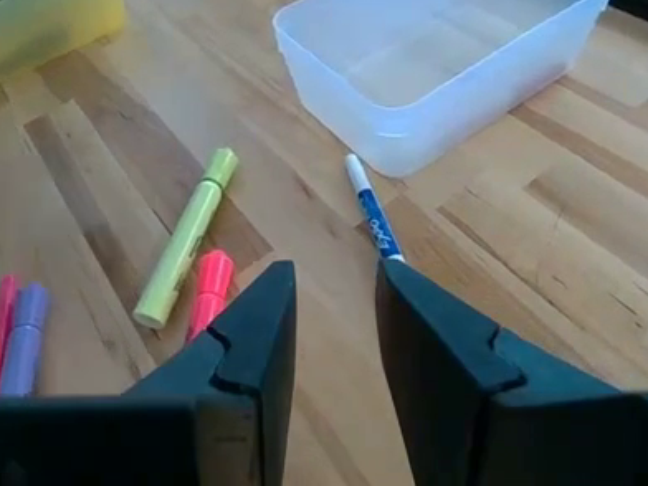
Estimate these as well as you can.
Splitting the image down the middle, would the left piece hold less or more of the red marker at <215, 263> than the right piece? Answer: more
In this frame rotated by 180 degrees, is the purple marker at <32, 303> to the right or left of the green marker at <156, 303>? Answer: right
